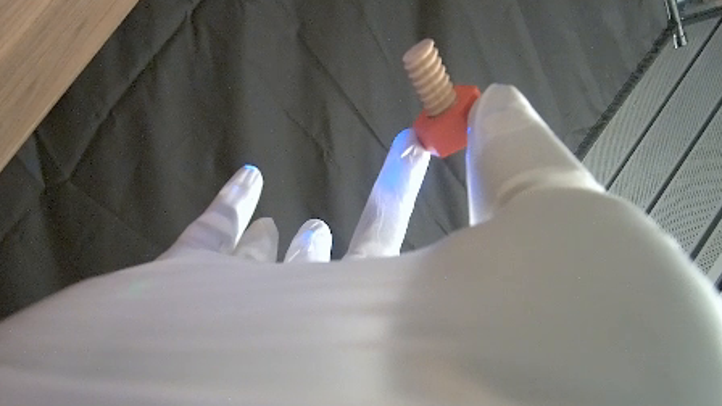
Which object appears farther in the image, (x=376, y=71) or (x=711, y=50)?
(x=711, y=50)

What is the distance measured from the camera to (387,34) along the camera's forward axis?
26.25 inches

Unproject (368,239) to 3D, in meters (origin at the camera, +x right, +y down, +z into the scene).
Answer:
(0.002, 0.013, 0.139)

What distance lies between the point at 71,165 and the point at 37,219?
0.09 meters

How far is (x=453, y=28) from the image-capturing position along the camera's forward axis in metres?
0.73

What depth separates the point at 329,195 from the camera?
2.121 feet

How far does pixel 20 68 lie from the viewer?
1.075ft

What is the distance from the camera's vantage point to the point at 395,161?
14.3 cm

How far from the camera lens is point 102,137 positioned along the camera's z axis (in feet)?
1.56

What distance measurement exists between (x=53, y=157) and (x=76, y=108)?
0.07 m

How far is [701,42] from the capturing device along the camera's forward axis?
1839 millimetres

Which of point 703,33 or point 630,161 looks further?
point 703,33

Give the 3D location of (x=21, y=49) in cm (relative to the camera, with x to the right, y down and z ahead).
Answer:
(-31.8, -13.3, 31.2)

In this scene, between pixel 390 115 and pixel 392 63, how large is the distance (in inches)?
3.19

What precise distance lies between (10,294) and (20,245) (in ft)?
0.22

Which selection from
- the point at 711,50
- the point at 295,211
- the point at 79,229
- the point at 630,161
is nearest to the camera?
the point at 79,229

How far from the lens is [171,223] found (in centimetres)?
52.6
